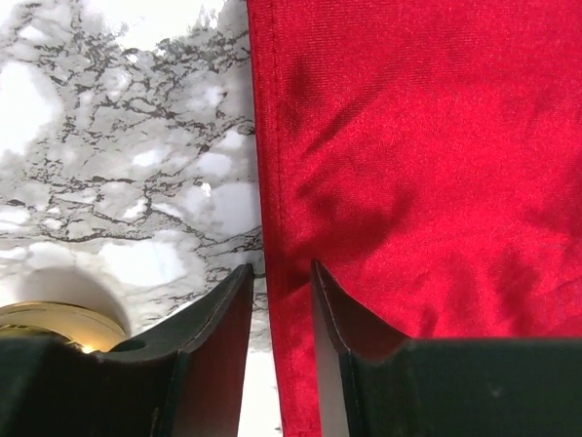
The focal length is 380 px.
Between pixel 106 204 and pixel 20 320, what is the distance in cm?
5.1

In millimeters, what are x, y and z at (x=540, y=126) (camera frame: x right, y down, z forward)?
(82, -30, 124)

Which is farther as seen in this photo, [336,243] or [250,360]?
[250,360]

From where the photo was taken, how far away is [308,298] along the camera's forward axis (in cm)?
15.9

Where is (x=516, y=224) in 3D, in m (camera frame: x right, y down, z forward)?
(0.087, 0.002, 0.145)

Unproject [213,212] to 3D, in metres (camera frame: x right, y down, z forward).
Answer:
(-0.027, -0.002, 0.137)

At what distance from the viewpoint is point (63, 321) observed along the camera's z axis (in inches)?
5.49

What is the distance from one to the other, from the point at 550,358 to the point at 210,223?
120mm

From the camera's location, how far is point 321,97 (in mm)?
115

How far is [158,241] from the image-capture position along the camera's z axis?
0.143m

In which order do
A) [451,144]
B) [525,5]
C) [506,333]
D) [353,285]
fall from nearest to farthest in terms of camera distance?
[525,5]
[451,144]
[353,285]
[506,333]

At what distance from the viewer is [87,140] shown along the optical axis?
12.1cm

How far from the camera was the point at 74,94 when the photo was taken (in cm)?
11.3

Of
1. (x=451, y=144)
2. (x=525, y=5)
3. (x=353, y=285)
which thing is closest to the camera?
(x=525, y=5)

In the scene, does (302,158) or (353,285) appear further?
(353,285)

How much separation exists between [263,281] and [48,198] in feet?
0.273

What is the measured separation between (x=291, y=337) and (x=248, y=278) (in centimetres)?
4.3

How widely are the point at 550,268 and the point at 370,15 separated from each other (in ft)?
0.419

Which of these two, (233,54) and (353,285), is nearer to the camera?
(233,54)

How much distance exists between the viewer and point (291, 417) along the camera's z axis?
203mm

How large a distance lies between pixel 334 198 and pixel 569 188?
3.41 inches

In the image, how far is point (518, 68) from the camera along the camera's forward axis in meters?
0.114

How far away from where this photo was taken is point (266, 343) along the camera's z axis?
0.175m
